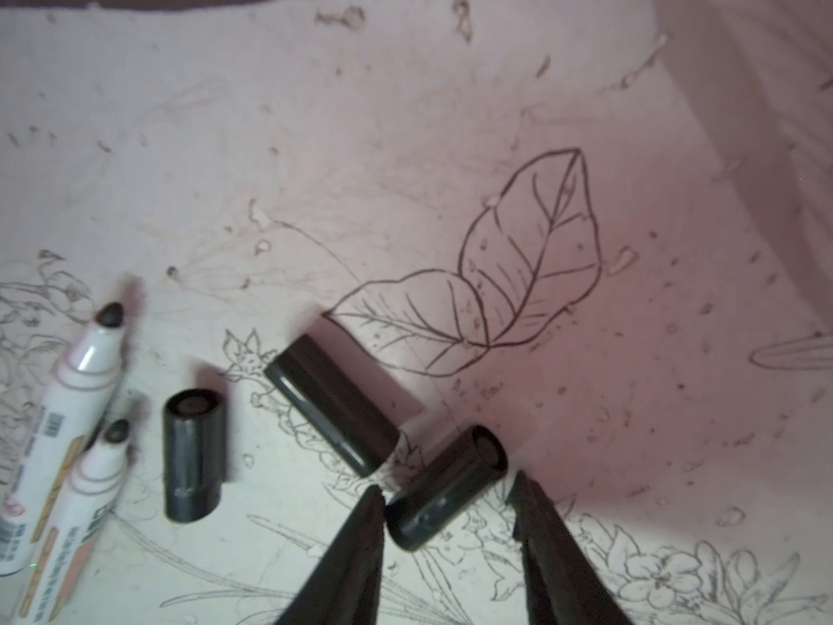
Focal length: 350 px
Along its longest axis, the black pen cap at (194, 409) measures 4 cm.
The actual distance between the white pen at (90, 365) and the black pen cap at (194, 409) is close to 3 cm.
